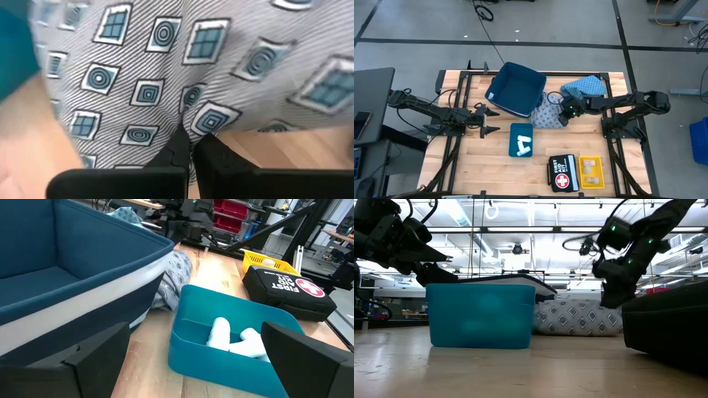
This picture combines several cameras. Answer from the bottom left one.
With respect to the fingers, the rolls at <221, 333> are located on the right.
For the fingers to point right at the rolls at <221, 333>, the wrist-cam view says move down.
The forward offset of the rolls at <221, 333> from the gripper's fingertips along the approach axis is 5.4 inches.
